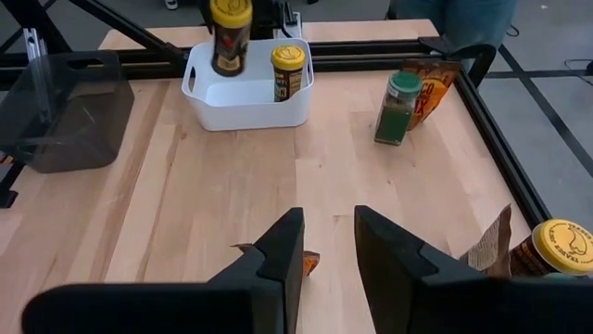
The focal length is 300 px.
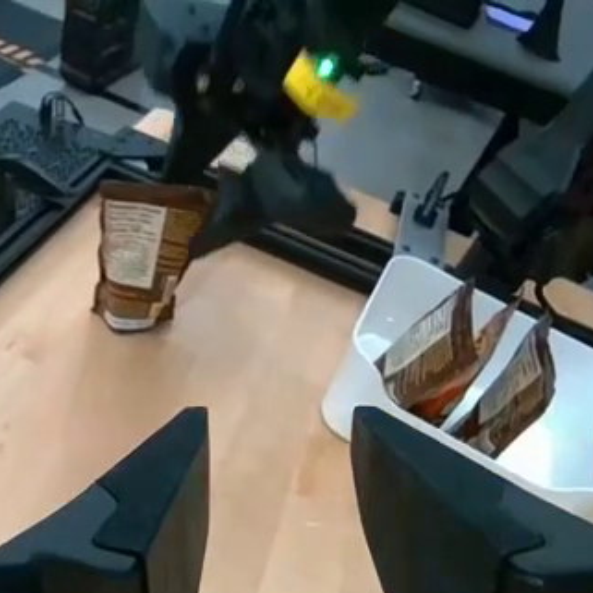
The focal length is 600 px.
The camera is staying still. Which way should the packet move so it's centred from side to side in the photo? right
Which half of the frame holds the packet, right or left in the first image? right
